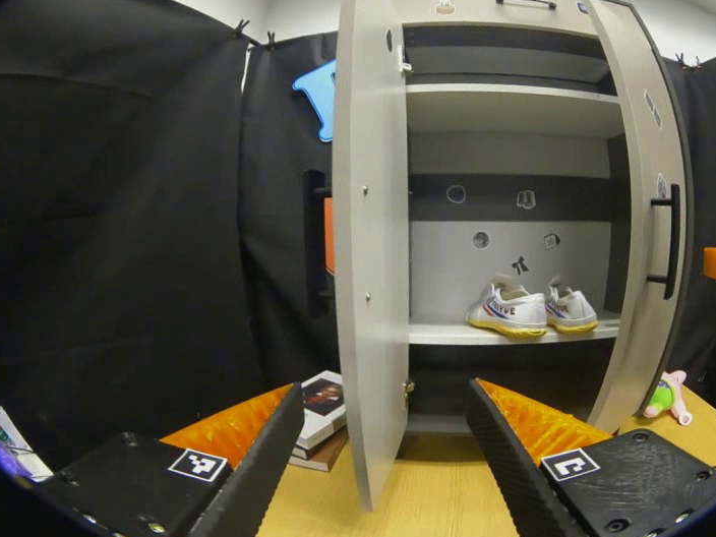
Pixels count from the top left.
I want to know how far pixel 452,473 is from pixel 490,298. Answer in centimetres.

38.8 centimetres

Please report the distance between the lens and pixel 311,34. Answer in centimetres.

88.0 centimetres

I need to know which is nearer the camera, pixel 467,438 or pixel 452,473.

Pixel 452,473

What's the camera depth reading for pixel 227,117? Answer in centimetres.

85.3 centimetres

Order pixel 321,450 and pixel 490,298 by distance to the camera: which is closest?

Pixel 490,298

